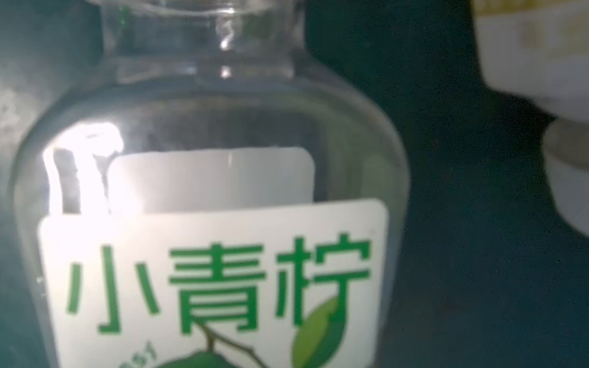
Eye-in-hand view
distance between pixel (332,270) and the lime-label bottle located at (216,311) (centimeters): 2
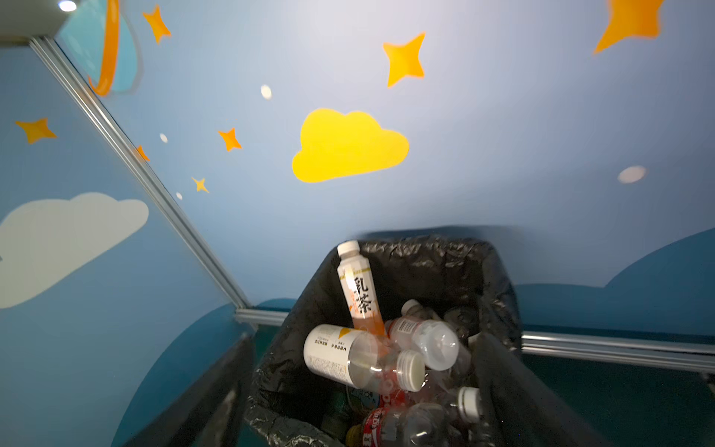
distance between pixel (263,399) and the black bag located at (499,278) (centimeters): 33
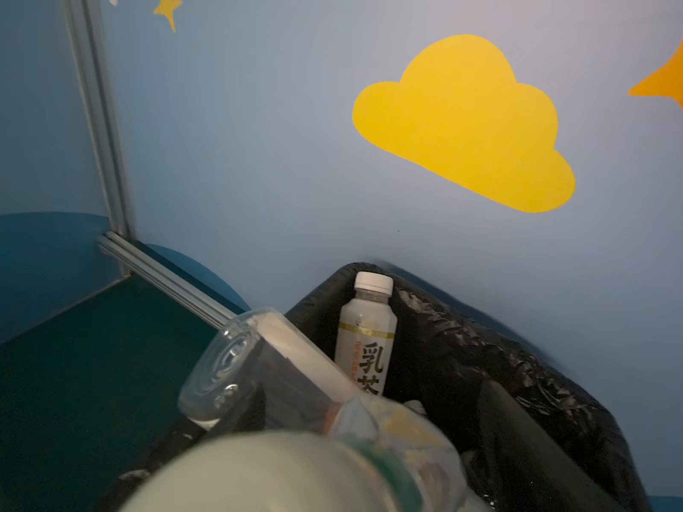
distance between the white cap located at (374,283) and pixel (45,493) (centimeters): 54
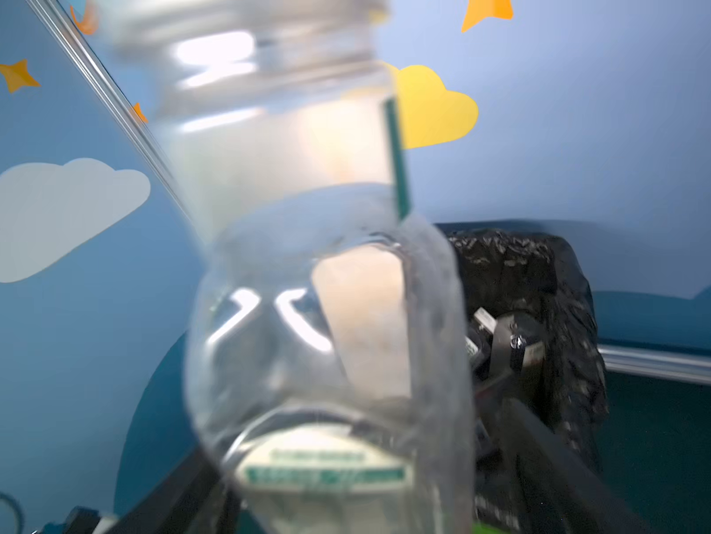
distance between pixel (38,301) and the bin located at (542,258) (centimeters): 87
